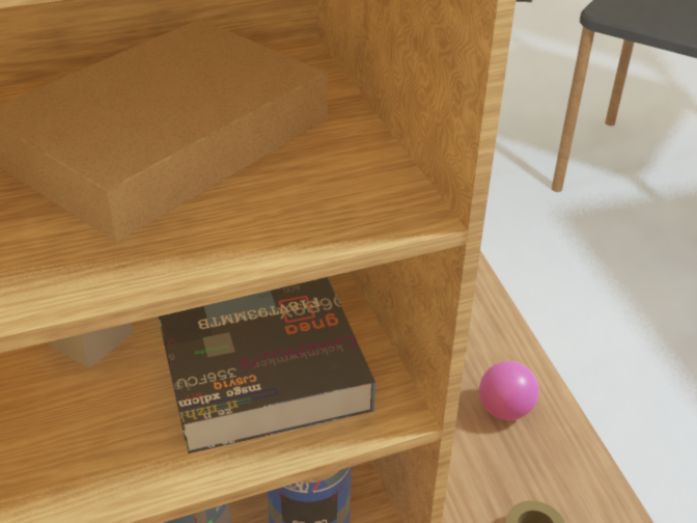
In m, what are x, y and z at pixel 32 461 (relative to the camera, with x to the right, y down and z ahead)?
(-0.212, 0.134, 0.603)

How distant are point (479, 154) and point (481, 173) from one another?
0.045ft

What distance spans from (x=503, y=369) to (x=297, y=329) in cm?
27.3

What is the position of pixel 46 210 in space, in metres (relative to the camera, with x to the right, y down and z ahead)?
(-0.177, -0.030, 0.526)

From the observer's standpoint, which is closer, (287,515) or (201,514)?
(201,514)

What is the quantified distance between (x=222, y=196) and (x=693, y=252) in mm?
1751

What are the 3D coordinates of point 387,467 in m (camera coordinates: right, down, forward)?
(0.034, 0.178, 0.779)

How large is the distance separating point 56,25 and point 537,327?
1406 millimetres

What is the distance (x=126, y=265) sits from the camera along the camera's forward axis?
1.604 ft

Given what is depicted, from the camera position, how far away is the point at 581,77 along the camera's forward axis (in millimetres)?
2036

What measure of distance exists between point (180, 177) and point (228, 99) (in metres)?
0.07

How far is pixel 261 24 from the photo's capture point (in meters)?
0.68

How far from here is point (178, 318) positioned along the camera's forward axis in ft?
2.19

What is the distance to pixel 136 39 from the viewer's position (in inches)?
25.65

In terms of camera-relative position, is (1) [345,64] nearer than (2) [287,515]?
Yes

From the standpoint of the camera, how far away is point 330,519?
2.372 ft

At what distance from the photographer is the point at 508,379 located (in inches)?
33.35

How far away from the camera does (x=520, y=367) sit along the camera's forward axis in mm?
858

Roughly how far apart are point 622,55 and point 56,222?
210.5cm

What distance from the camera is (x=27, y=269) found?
48.5 centimetres
